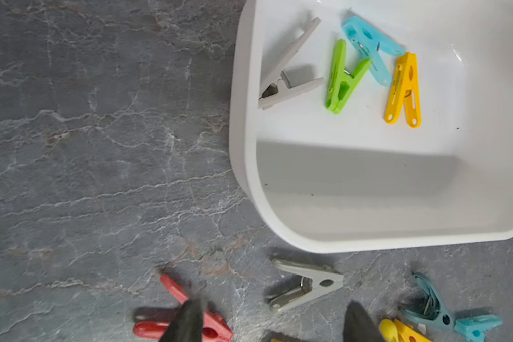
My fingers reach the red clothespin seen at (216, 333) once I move 0.031 m to the left, 0.106 m down and 0.063 m forward.
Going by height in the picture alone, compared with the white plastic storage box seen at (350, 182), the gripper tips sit lower.
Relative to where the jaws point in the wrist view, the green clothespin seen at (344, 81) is 0.004 m up.
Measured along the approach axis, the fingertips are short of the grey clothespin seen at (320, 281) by 0.097 m.
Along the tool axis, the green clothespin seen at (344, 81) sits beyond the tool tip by 0.166 m.
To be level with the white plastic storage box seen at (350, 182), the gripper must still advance 0.143 m.
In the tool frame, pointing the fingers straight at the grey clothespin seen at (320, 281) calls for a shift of 0.035 m to the right and 0.104 m down.
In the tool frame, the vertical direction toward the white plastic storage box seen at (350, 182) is down.
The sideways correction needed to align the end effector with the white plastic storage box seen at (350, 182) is 0.061 m to the right.
